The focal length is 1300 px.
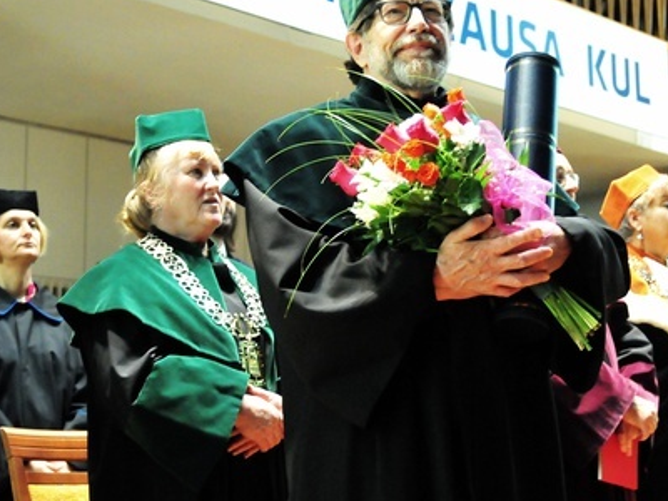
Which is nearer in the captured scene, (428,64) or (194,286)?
(428,64)

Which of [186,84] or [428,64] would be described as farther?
[186,84]

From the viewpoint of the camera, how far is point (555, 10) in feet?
23.5

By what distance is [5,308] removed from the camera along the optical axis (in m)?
4.64

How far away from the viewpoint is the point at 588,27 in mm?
7374

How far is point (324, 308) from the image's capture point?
1940 mm

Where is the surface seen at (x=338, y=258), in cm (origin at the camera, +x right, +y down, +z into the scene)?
(1, 1, 200)

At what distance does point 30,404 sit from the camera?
14.6 ft

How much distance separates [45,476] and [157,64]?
3337 millimetres

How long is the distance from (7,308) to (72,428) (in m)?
0.54

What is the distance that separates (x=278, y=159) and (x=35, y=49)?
391 centimetres

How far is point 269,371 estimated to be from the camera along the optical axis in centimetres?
320

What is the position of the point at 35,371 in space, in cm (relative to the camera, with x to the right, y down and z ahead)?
(-104, 42, 455)

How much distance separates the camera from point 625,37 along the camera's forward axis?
25.2 feet

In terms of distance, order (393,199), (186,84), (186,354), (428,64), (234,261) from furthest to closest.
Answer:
(186,84) → (234,261) → (186,354) → (428,64) → (393,199)

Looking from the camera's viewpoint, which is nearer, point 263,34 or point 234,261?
point 234,261

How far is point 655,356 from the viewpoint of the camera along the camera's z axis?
13.6 ft

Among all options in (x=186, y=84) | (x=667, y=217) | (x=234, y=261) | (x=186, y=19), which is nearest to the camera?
(x=234, y=261)

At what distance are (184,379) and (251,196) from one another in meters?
0.85

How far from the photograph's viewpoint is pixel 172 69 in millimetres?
6162

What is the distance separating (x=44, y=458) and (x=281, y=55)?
3275 millimetres

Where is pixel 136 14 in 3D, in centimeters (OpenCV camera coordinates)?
(-82, -98, 535)

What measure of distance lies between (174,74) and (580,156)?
2.88 meters
